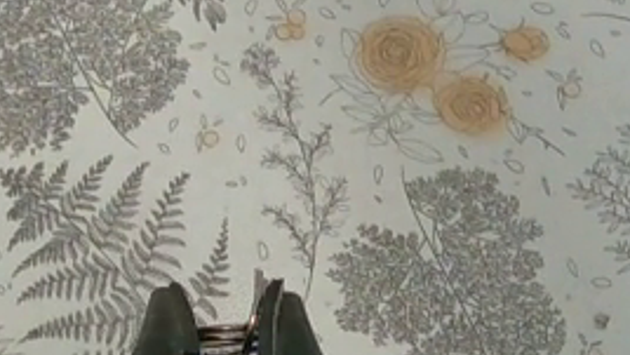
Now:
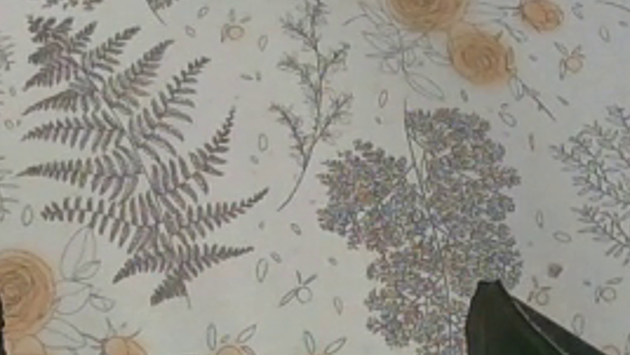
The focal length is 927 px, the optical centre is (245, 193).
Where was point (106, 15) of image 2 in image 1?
[76, 151]
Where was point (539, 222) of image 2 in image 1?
[573, 271]
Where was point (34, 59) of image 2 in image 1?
[12, 215]
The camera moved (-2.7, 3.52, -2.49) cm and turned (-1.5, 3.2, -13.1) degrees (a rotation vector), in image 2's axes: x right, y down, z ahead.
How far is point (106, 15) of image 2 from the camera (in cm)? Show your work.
Match in image 1: (76, 151)
Lens distortion: small
Corrected for the turn = (76, 151) rotated by (1.5, -3.2, 13.1) degrees = (39, 83)
Shift in y = 83 - 15 = 68 px
Pixels from centre = 83 - 193 = -110 px
Depth = (focal length * move down - pixels from centre * move ahead) / shift = (927 * 3.52 - (-110) * (-2.49)) / 68 = (3263.04 - 273.9) / 68 = 2989.14 / 68 = 44.0 cm
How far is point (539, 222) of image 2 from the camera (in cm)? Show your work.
Match in image 1: (573, 271)
Lens distortion: small
Corrected for the turn = (573, 271) rotated by (1.5, -3.2, 13.1) degrees = (493, 311)
Shift in y = 311 - 222 = 89 px
Pixels from centre = 311 - 193 = 118 px
Depth = (focal length * move down - pixels from centre * move ahead) / shift = (927 * 3.52 - 118 * (-2.49)) / 89 = (3263.04 - (-293.82)) / 89 = 3556.86 / 89 = 40.0 cm
